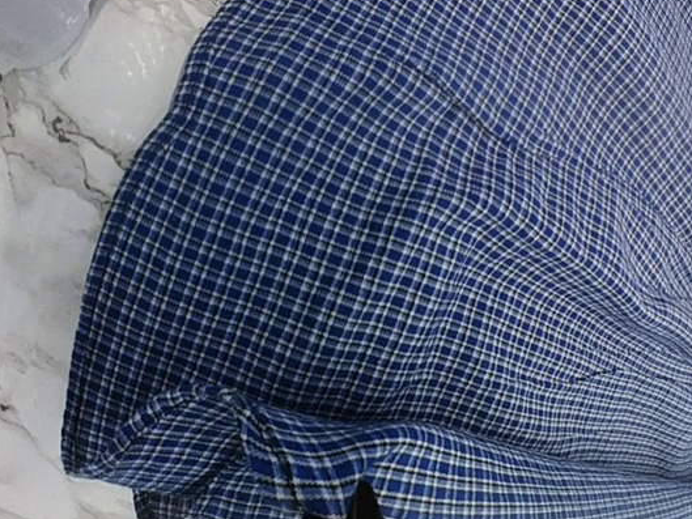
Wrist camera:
### Estimate the real-world distance between the surface at column 484, row 366 and the surface at column 548, row 288. No need to be exact.
Roughly 44 mm.

### What's the camera depth reading for the surface at column 484, row 366? No need to be exact.
Somewhere near 172 mm.

### Depth of the surface at column 18, row 433 from the viewer? No need to be exact.
About 124 mm from the camera.

### I'm trying to figure out if the surface at column 548, row 288 or the surface at column 140, row 500 is closer to the camera. Which?
Looks like the surface at column 140, row 500.

### the depth at the surface at column 591, row 382? No need to be exact.
I'd estimate 199 mm.

### How far off is the surface at column 24, row 73 from whoever took this picture? No need to be exact.
Depth: 108 mm.

### Please tell me the depth of the surface at column 438, row 334 as seen from the camera. No need to be exact.
Its depth is about 161 mm.

